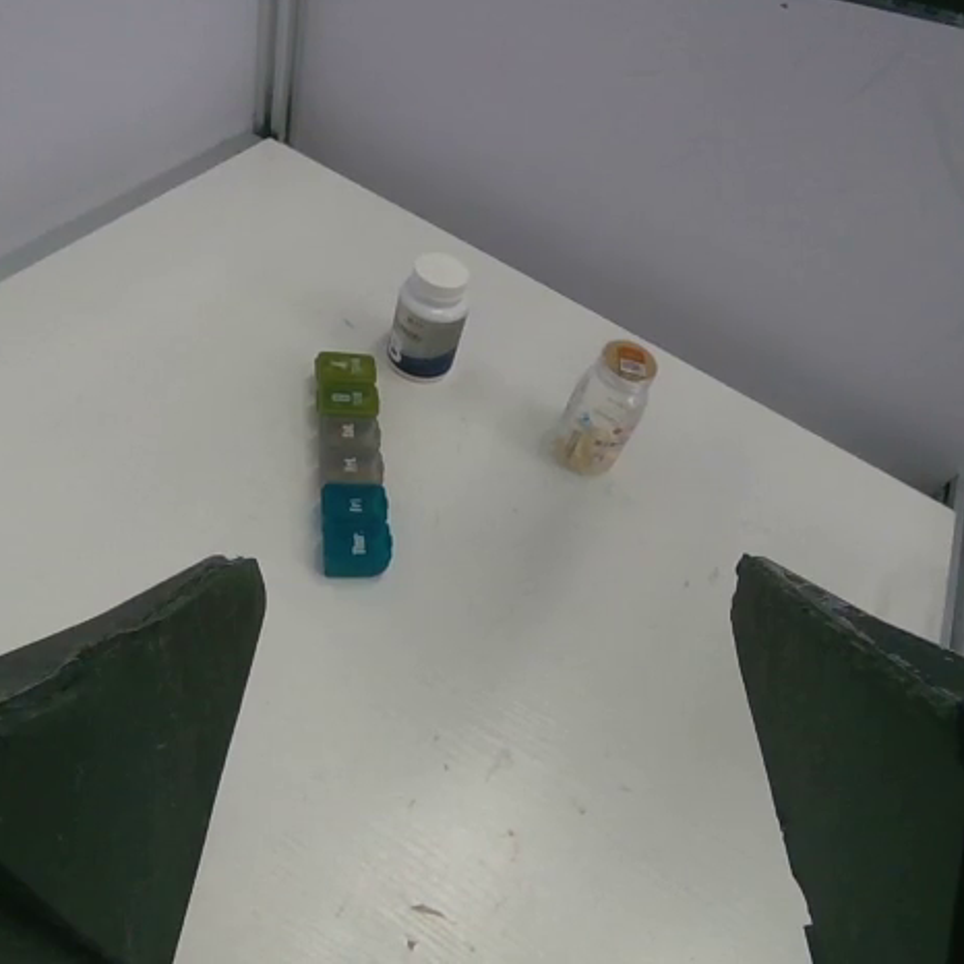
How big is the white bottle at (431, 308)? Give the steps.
Real size ~ 9.2 cm
Edge pixels: (418, 378), (442, 254)
Size in the image = sqrt((442 - 418)**2 + (378 - 254)**2) = 126 px
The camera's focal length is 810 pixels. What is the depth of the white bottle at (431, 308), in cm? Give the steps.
Distance from the camera = focal length * real size / size in the image = 810 * 9.2 / 126 = 59.1 cm
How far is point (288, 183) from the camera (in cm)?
72.0
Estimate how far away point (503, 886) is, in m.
0.404
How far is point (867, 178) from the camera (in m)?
0.595
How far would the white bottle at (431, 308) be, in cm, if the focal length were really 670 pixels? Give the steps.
Distance from the camera = focal length * real size / size in the image = 670 * 9.2 / 126 = 48.9 cm
